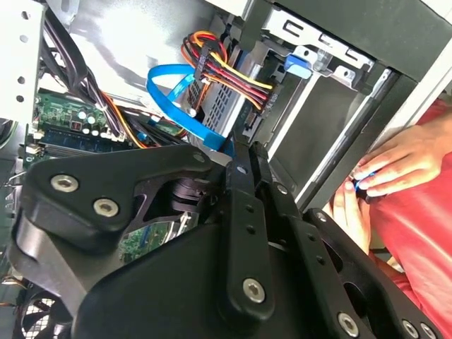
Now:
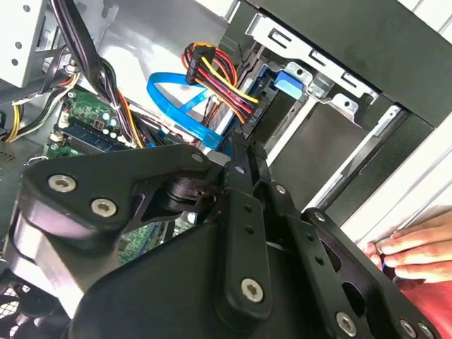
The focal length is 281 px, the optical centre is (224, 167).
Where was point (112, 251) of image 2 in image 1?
on the gripper
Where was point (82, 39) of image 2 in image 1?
[69, 51]
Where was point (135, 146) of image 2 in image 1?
[123, 139]
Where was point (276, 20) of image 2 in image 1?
[289, 11]
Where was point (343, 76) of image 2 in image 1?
[347, 52]
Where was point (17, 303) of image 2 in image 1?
[47, 316]
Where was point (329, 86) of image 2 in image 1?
[327, 59]
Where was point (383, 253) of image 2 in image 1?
[354, 179]
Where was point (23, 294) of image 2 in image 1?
[46, 306]
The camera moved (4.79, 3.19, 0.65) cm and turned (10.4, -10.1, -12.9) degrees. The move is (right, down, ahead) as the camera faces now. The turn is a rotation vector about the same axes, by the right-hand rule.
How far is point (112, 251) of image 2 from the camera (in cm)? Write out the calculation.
Same point in image 1: it moves with the camera, so can't triangulate
Estimated depth ≈ 7.4 cm
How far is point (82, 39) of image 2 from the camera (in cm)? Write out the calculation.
Same point in image 1: (69, 51)
Lens distortion: small
With the camera's turn undone = (69, 51) rotated by (-10.4, 10.1, 12.9) degrees = (155, 90)
Parallax in x = 155 − 82 = 73 px
Pixels from centre = 155 − 224 = -69 px
Depth = (focal length × move right − pixels from centre × move ahead) ÷ parallax = (281 × 4.79 − (-69) × 0.65) ÷ 73 = (1345.99 − (-44.85)) ÷ 73 = 1390.84 ÷ 73 = 19.1 cm
